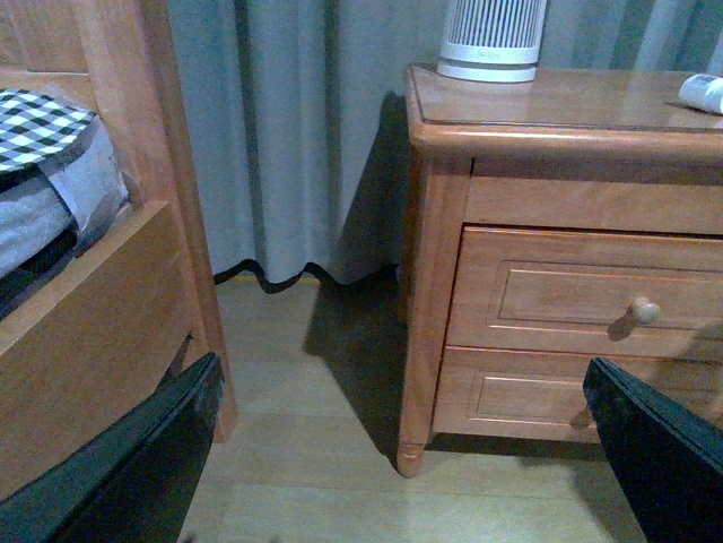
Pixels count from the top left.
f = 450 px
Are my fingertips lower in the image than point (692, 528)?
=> no
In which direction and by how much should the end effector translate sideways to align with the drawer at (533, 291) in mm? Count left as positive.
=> -164
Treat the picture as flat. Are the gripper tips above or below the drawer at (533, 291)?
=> below
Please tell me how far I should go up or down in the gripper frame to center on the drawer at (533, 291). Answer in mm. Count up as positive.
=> -167
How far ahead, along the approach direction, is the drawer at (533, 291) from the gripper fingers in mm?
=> 306
